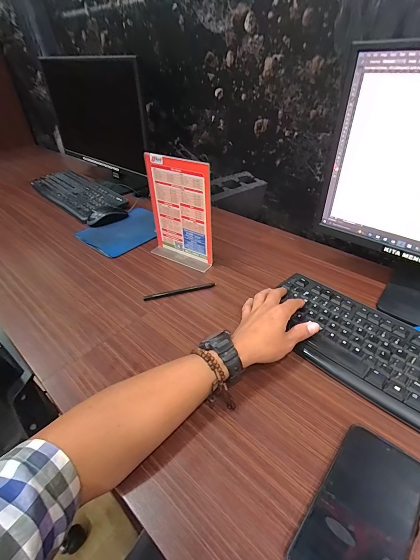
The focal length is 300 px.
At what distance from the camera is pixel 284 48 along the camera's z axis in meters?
0.582

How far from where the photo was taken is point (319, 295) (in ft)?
1.688

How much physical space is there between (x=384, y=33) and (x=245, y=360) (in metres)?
0.555

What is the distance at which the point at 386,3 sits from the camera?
455 mm

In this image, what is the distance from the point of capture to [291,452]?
1.104 ft

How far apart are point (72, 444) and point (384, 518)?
0.981 feet

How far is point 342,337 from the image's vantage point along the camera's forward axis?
43.8 cm

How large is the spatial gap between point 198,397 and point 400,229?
16.38 inches

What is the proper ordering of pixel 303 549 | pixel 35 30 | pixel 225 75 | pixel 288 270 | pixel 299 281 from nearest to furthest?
pixel 303 549, pixel 299 281, pixel 288 270, pixel 225 75, pixel 35 30

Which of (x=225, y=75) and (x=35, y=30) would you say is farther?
(x=35, y=30)

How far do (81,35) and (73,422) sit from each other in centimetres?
120.6

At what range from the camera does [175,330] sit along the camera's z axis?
487 millimetres

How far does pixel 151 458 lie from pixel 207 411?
8.3 centimetres

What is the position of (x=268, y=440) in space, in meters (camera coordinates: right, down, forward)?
(0.069, 0.188, 0.348)

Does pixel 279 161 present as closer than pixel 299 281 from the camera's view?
No

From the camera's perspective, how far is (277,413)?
1.229ft

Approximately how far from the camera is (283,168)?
701 mm

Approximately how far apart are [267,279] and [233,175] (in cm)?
35.9

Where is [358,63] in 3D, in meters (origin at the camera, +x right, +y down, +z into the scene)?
(0.212, -0.308, 0.421)

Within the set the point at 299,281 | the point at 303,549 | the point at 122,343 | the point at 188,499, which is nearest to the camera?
the point at 303,549

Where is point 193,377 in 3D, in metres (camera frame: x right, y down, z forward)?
(-0.019, 0.113, 0.344)

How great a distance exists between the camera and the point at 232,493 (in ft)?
1.009

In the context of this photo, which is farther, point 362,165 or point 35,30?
point 35,30
